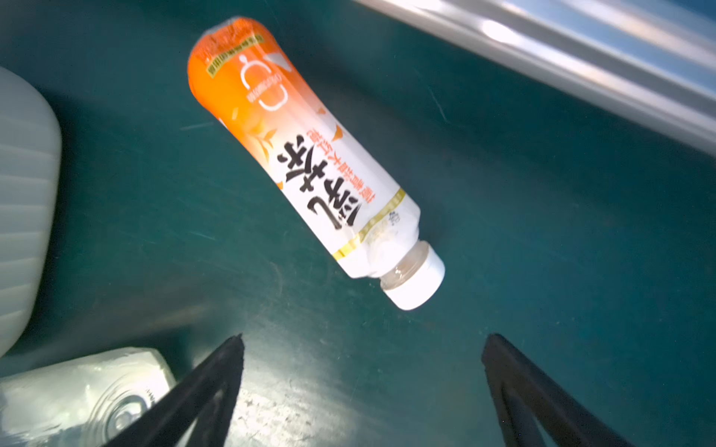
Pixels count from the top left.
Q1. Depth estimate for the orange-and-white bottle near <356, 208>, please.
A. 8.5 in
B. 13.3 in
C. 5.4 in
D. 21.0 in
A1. C

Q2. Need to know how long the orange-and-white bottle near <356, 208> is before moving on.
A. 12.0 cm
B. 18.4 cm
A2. B

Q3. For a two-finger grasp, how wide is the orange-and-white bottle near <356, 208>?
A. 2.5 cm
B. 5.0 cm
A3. B

